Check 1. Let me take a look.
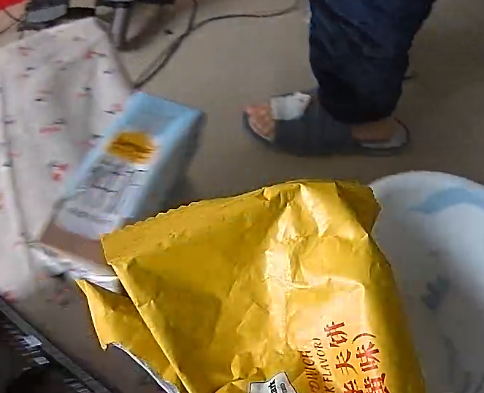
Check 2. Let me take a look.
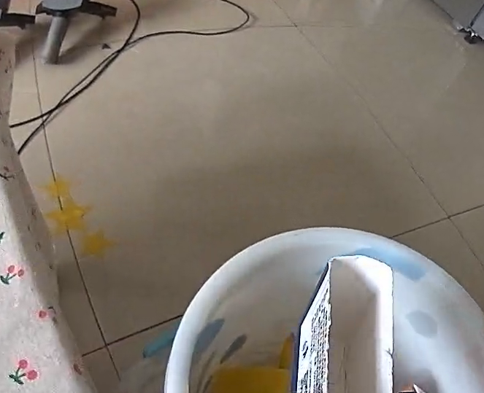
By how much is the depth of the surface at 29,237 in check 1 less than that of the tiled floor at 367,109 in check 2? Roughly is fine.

59 cm

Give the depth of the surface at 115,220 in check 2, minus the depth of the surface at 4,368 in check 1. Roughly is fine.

35 cm

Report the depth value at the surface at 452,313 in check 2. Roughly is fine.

~25 cm

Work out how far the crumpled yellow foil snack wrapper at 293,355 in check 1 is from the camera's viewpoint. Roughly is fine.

~10 cm

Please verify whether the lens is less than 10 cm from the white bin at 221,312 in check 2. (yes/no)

no

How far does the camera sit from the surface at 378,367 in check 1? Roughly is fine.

~9 cm

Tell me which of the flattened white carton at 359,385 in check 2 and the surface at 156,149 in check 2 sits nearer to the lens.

the flattened white carton at 359,385 in check 2

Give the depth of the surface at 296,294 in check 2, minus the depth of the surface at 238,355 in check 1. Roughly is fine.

16 cm

